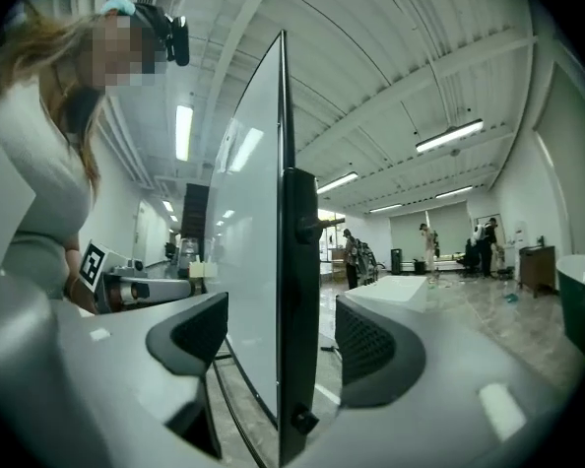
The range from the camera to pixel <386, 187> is 3.62 m.
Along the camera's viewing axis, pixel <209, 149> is 2.05 m out.
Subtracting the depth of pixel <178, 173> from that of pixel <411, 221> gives 1.82 m.
